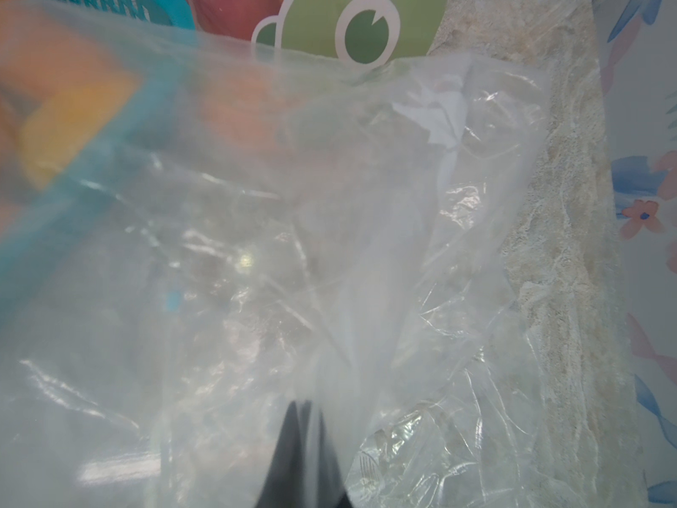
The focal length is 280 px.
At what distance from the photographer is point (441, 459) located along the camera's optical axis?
30.5cm

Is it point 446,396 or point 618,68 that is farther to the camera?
point 618,68

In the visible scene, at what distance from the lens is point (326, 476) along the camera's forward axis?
0.210ft

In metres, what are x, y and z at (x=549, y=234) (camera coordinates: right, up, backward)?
(0.249, 0.022, -0.369)

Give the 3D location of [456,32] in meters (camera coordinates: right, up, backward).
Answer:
(0.140, 0.249, -0.360)

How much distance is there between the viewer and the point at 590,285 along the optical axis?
1.248ft

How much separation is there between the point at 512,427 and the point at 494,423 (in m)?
0.024

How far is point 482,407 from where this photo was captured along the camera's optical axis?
32.2 centimetres

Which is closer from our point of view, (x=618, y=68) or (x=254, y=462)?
(x=254, y=462)

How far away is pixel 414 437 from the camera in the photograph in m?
0.298

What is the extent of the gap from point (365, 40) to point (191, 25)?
0.392ft

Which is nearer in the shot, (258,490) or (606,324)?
(258,490)

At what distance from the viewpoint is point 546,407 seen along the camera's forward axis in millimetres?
346

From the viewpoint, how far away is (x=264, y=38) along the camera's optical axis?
0.184m

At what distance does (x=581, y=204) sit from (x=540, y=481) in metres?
0.305

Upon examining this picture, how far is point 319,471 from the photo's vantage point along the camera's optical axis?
0.214 ft

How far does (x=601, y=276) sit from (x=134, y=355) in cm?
52.5

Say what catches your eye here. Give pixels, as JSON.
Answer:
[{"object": "clear zip-top bag", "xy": [315, 263]}]
